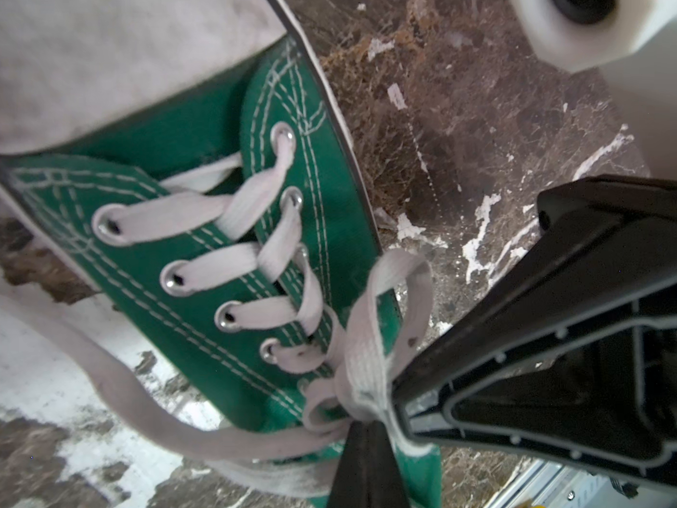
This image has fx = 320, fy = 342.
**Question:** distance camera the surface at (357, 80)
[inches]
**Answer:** I'd say 5.3 in.

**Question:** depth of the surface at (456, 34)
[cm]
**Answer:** Roughly 14.7 cm.

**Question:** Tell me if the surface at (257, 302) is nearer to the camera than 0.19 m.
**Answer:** Yep.

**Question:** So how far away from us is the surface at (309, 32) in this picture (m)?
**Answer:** It's 0.123 m away.

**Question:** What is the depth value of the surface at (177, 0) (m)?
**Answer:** Somewhere near 0.075 m.

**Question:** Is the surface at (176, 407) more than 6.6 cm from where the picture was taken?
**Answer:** Yep.

